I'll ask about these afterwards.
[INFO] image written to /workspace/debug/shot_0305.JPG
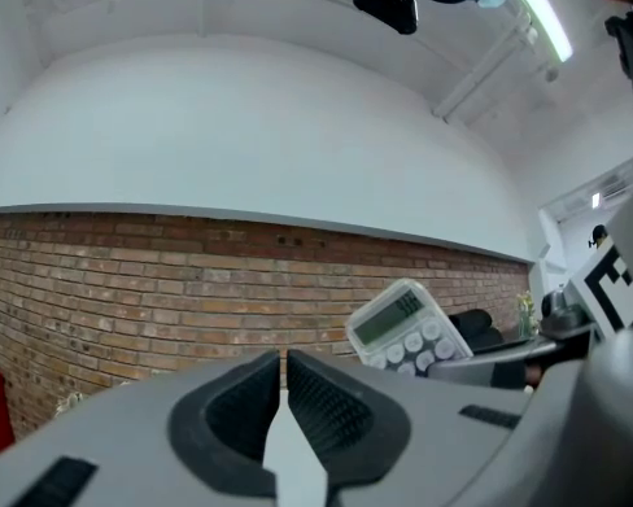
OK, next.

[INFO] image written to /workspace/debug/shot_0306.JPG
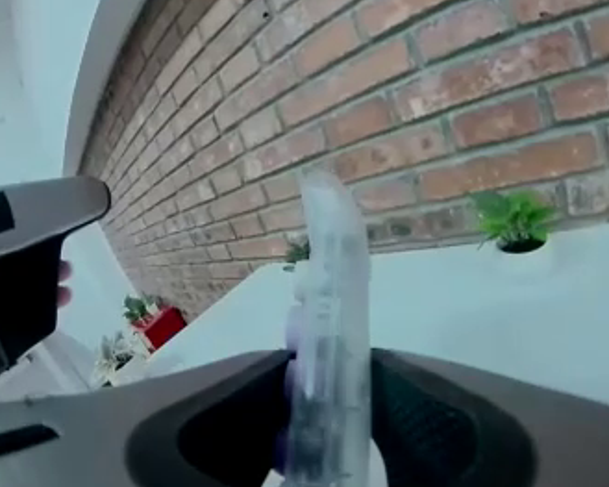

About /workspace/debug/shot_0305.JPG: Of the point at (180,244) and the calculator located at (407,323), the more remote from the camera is the point at (180,244).
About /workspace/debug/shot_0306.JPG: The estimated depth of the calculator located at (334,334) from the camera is 9.9 cm.
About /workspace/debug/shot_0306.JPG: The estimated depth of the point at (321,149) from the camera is 41.8 cm.
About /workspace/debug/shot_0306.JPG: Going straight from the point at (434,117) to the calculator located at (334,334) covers 30.9 cm.
